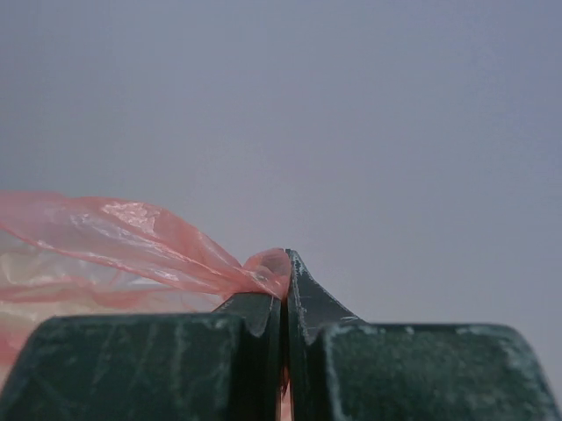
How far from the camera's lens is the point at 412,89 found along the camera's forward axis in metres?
0.289

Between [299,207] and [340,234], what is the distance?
53 mm

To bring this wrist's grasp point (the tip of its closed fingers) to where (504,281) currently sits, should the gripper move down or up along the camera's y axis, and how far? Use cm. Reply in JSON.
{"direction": "down", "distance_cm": 4.7}

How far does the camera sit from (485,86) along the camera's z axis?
0.883 ft

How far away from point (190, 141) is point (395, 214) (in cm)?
24.0

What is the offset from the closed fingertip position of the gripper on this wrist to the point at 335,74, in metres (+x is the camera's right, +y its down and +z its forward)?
(0.044, -0.143, 0.155)

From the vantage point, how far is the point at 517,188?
0.293 metres

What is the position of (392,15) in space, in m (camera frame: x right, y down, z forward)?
(0.083, -0.158, 0.270)

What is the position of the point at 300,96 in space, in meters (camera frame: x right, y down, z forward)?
(0.012, -0.112, 0.325)

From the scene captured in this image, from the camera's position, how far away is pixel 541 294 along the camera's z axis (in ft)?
1.066

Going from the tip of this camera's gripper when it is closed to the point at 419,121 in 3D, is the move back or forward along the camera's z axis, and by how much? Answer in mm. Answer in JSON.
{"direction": "forward", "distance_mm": 148}

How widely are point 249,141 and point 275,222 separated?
97mm

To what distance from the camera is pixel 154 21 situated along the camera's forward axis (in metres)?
0.344

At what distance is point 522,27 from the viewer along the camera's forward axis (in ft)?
0.804

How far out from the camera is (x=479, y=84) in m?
0.270

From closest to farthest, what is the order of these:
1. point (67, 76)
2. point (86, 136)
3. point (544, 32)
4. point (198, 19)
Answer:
point (544, 32)
point (198, 19)
point (67, 76)
point (86, 136)

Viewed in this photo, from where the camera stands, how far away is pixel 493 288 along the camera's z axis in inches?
13.40

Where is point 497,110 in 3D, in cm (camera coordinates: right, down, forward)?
(16.8, -8.4, 27.3)

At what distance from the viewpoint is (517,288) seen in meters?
0.331

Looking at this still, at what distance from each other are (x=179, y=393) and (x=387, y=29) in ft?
1.016

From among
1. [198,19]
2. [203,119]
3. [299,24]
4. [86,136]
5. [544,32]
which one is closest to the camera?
[544,32]

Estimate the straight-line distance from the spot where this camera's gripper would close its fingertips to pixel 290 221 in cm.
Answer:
24.6

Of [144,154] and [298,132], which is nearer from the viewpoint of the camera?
[298,132]

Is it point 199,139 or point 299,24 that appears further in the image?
point 199,139

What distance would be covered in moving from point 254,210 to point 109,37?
247 millimetres

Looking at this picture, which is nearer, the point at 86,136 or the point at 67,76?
the point at 67,76

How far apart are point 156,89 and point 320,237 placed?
0.244m
